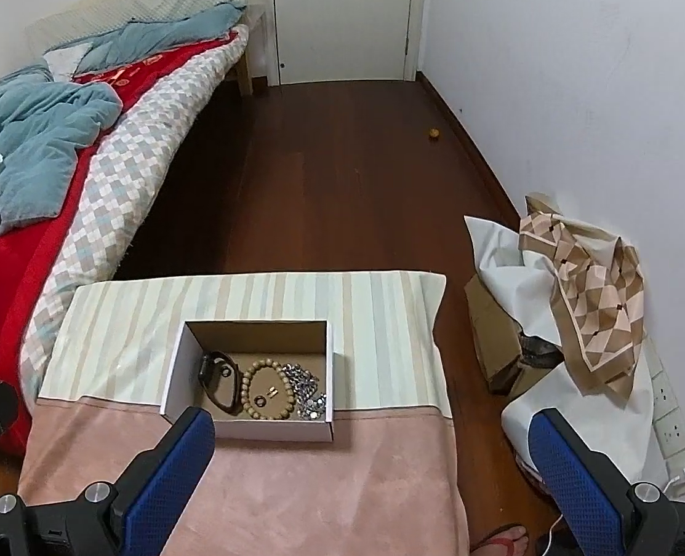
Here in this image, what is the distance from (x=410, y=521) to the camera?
33.4 cm

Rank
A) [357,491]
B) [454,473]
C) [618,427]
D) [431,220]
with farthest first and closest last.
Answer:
[431,220]
[618,427]
[454,473]
[357,491]

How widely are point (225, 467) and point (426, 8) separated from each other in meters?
2.385

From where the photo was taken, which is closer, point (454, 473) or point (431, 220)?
point (454, 473)

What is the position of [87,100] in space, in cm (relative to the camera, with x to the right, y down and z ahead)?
(-72.2, -50.7, 80.3)

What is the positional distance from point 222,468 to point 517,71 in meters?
1.332

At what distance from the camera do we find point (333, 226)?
4.193 ft

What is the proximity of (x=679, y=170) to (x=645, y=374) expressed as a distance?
0.426 meters

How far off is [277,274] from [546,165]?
34.64 inches

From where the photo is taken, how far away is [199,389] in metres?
0.438

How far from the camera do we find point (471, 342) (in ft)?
3.205

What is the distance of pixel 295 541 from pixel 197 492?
12.3cm

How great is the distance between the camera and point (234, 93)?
212.2cm

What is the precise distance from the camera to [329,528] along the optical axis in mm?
333

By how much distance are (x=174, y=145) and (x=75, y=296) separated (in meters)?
0.538

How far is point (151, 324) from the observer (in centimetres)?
49.4

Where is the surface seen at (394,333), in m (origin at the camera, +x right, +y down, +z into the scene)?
(0.067, 0.073, 0.489)

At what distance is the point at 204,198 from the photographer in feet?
4.611

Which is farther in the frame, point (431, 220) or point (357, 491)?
point (431, 220)

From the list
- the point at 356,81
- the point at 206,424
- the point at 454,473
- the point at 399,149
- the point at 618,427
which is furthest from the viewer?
the point at 356,81

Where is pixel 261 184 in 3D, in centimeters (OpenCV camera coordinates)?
(-32.2, -36.8, 144.6)

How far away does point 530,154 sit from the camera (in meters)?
1.062

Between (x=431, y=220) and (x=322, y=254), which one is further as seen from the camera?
(x=431, y=220)
